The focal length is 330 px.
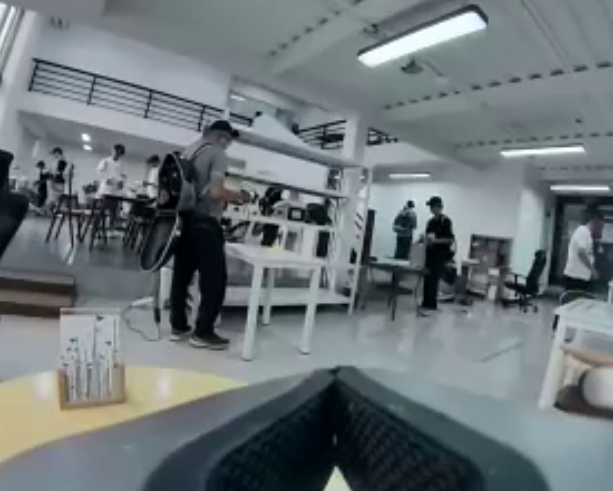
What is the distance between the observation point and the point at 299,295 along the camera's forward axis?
4058mm

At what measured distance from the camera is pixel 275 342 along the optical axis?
2874mm

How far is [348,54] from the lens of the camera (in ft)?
10.723

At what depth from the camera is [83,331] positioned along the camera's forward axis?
17.97 inches

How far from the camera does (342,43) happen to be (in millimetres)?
3060

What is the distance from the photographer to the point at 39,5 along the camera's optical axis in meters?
2.230

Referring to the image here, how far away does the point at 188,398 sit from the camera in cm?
55.4

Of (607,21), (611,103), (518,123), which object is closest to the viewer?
(607,21)

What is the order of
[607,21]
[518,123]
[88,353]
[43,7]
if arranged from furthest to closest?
[518,123], [43,7], [607,21], [88,353]

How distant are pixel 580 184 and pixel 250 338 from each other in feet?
19.001

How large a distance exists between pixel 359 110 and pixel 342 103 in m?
0.301

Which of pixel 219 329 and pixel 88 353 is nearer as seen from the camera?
pixel 88 353

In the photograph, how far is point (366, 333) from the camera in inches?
135.69

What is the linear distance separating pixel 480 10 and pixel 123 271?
3.896 m

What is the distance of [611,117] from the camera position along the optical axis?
125.77 inches

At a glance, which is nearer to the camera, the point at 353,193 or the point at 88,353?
the point at 88,353

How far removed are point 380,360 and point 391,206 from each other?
3343mm

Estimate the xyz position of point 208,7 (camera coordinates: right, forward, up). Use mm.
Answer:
(-973, 2717, 2257)

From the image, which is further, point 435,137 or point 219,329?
point 435,137

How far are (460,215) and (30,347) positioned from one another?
18.443ft

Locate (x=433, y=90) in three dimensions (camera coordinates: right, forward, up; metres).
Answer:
(1.580, 3.741, 1.913)

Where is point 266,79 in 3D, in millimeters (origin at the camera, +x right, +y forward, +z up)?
(-488, 3652, 1943)

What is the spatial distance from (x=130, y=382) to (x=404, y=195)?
17.778 feet
